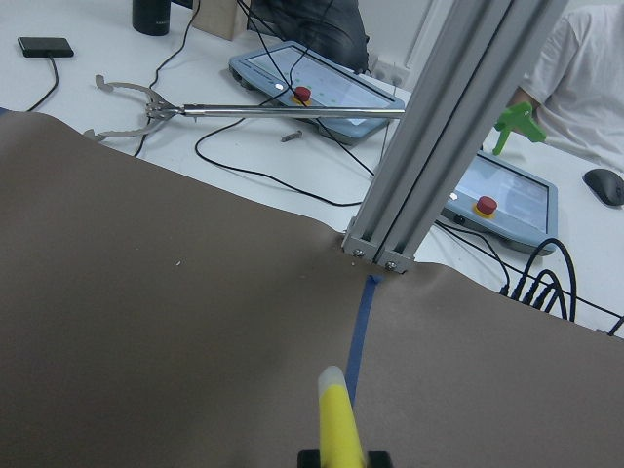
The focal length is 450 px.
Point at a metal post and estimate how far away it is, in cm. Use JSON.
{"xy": [429, 146], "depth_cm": 35.3}
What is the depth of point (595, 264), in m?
0.74
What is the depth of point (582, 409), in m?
0.38
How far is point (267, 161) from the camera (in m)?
0.70
